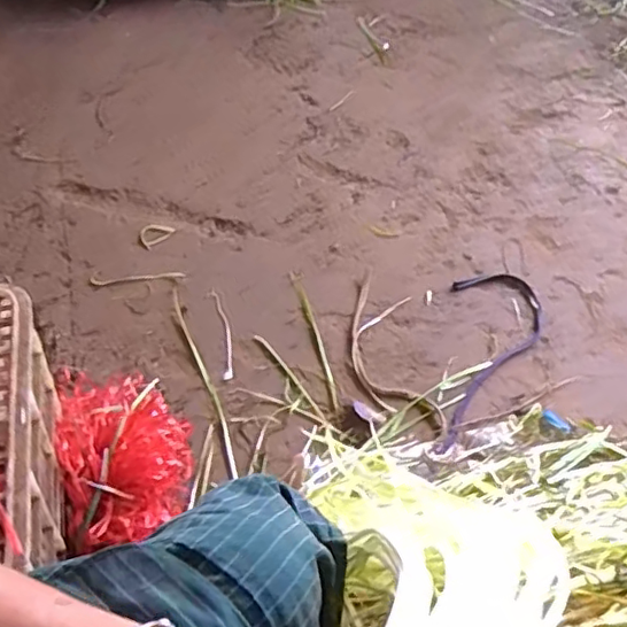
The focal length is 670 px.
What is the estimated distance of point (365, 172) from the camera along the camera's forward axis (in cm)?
130.6

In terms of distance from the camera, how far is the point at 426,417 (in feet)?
3.220

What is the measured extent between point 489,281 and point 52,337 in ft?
2.366

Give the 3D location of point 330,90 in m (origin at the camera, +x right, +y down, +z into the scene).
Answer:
(0.037, -0.492, 1.472)

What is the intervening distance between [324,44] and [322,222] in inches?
24.78

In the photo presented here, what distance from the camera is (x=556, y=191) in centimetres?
133.5

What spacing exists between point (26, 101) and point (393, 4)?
96.4 centimetres

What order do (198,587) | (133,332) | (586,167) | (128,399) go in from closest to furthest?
(198,587) → (128,399) → (133,332) → (586,167)

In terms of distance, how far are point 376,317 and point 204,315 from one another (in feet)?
0.901

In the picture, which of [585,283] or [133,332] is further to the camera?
[585,283]

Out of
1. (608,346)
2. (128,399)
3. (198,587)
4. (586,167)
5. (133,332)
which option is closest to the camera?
(198,587)

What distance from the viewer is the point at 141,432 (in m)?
0.809

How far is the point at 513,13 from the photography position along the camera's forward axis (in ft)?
5.818

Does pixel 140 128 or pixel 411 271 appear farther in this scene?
pixel 140 128

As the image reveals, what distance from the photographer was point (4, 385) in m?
0.636

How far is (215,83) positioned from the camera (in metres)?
1.405

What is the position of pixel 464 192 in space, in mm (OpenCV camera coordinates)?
(291, -233, 1286)

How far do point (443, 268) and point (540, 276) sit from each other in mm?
187

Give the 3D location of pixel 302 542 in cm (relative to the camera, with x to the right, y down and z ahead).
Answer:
(-0.7, 14.7, 42.7)

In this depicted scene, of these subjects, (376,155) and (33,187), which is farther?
(376,155)

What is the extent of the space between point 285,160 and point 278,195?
0.362 ft

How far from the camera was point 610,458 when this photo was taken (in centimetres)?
79.8

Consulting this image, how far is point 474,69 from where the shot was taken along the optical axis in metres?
1.595
